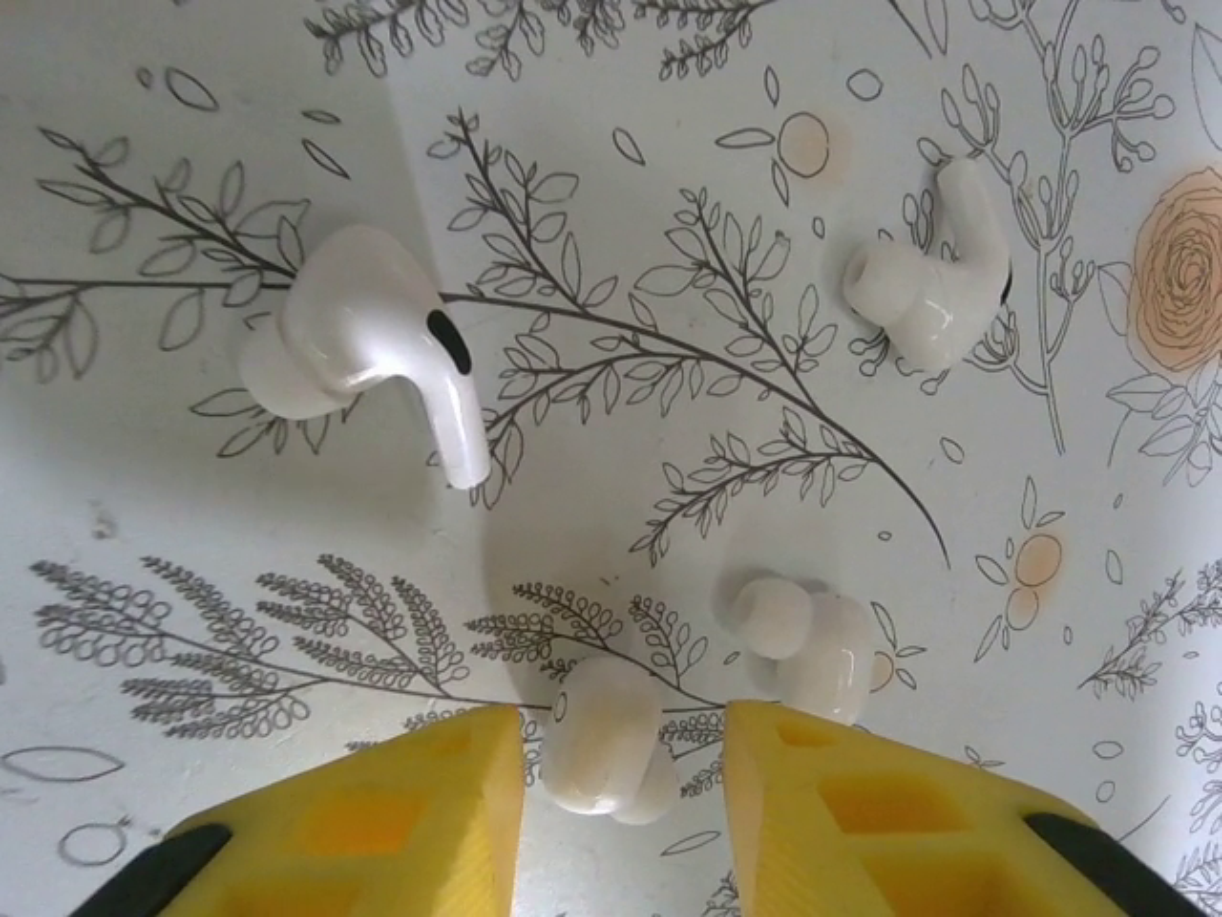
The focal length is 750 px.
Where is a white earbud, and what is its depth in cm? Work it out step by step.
Location: (936, 306)
Edge pixels: (886, 328), (997, 219)
Size in pixels = √((997 - 886)² + (328 - 219)²) = 156 px
True size ≈ 2.3 cm
Distance = focal length × true size / size in pixels = 750 × 2.3 / 156 = 11.1 cm
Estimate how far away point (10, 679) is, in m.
0.081
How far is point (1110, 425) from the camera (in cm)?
14.6
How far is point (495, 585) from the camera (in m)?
0.102
